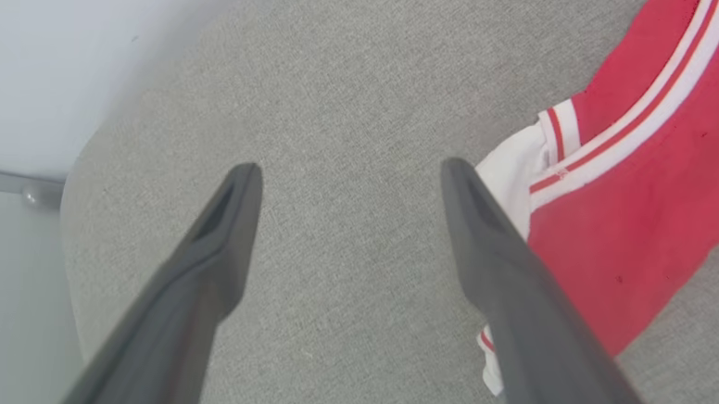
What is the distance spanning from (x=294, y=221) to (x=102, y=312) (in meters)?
0.197

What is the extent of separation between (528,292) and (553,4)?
240mm

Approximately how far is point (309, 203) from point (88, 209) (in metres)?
0.244

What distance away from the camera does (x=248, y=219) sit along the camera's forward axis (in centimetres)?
9.6

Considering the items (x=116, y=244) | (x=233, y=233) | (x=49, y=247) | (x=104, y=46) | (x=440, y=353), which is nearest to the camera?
(x=233, y=233)

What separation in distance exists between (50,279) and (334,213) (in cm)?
51.6

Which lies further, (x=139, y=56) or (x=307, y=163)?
(x=139, y=56)

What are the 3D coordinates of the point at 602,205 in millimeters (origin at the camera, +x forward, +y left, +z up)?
(212, -115, -2)

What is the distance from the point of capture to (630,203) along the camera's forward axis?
208 millimetres

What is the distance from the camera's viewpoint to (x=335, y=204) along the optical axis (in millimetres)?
294

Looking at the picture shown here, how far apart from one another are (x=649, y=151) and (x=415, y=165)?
123 millimetres

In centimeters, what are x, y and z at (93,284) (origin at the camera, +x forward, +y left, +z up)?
(39.7, 22.4, -6.8)

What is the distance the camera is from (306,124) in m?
0.315

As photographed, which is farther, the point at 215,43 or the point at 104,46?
the point at 104,46

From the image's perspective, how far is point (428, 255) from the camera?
264 mm

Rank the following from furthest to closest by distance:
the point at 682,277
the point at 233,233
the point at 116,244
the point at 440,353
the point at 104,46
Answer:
1. the point at 104,46
2. the point at 116,244
3. the point at 440,353
4. the point at 682,277
5. the point at 233,233

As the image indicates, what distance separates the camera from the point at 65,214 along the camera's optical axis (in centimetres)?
45.3

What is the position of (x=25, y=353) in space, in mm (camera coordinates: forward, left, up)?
(542, 380, -172)

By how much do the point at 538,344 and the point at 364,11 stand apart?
294 millimetres

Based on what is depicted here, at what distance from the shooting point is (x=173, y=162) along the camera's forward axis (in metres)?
0.369

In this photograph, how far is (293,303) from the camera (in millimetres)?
298

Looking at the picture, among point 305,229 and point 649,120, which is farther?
point 305,229

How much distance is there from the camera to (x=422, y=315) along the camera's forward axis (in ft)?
0.857
